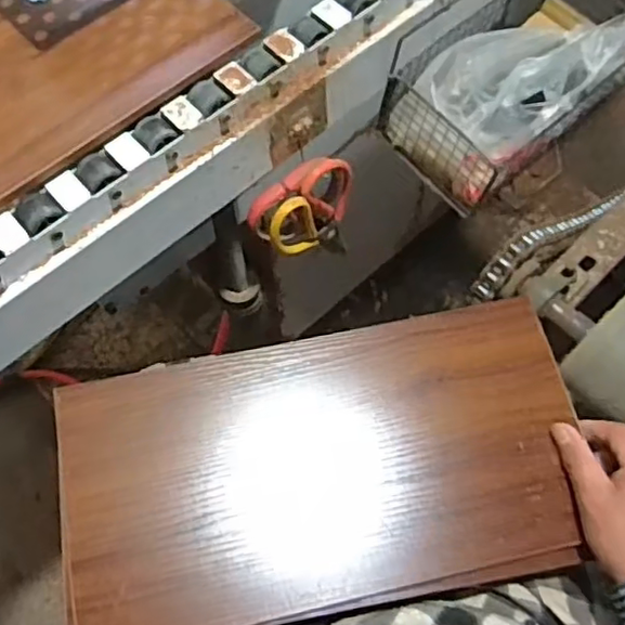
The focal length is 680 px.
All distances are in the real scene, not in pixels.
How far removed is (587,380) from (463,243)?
0.899 m

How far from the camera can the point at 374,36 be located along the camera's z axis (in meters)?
0.566

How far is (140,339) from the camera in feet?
4.716

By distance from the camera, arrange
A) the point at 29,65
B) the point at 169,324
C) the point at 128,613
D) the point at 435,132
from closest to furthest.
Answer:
the point at 128,613, the point at 29,65, the point at 435,132, the point at 169,324

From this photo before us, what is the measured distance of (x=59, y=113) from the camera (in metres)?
0.484

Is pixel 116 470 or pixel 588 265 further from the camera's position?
pixel 588 265

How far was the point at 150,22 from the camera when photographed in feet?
1.747

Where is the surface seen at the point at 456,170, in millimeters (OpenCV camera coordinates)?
(134, -132, 632)

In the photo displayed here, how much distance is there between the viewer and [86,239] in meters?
0.486

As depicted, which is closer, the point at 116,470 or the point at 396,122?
the point at 116,470

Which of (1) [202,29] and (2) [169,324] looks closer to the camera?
(1) [202,29]

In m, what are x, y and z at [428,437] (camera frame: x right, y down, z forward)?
(0.088, 0.095, 0.514)

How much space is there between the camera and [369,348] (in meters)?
0.530

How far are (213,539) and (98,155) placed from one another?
285 mm

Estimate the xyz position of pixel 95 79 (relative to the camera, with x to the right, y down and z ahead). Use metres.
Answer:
(-0.160, -0.172, 0.500)

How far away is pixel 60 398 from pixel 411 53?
16.49 inches

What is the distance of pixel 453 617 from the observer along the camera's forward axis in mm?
477

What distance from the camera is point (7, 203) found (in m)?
0.456

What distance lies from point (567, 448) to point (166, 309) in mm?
1117

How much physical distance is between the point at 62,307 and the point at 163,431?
13.9cm

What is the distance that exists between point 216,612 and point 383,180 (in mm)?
862

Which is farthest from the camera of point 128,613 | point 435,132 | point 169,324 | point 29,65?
point 169,324

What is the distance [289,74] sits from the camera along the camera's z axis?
0.523 metres
